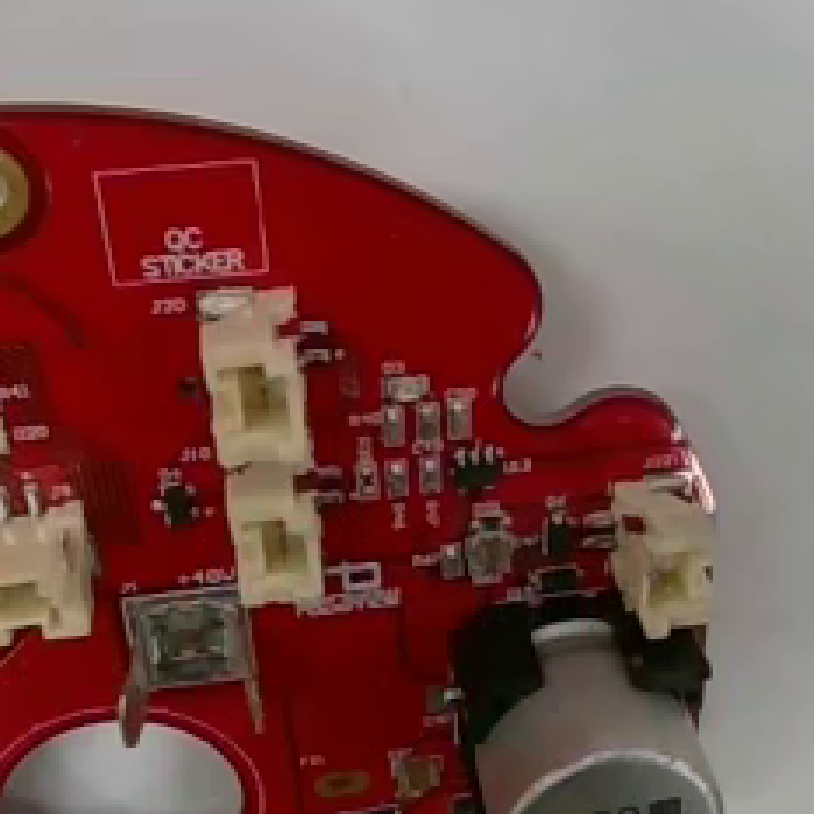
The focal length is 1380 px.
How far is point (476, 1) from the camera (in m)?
0.094
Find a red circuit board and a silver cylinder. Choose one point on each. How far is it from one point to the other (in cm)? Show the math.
Red circuit board: at (85, 333), depth ≈ 8.4 cm
Silver cylinder: at (592, 784), depth ≈ 9.0 cm
Offset across the image ≈ 4.3 cm
Depth offset = 9.0 - 8.4 = 0.6 cm
Distance = √(offset across the image² + depth offset²) = √(4.3² + 0.6²) = 4.3 cm
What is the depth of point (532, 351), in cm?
10.4
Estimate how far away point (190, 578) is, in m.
0.094
